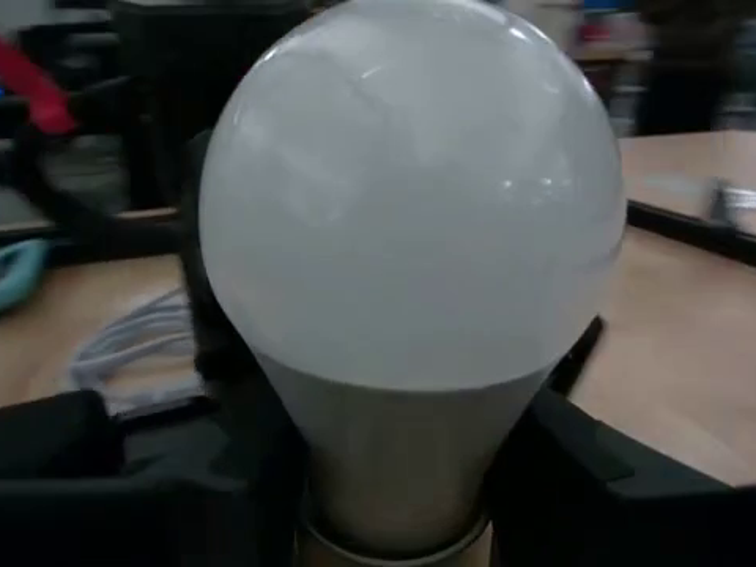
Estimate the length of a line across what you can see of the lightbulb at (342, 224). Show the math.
Actual size ≈ 4.9 cm
Opposite edges: (212, 145), (559, 355)
Size in pixels = √((559 - 212)² + (355 - 145)²) = 406 px
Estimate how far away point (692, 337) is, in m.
0.298
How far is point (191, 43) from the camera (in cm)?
15.6
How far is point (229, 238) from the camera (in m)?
0.062
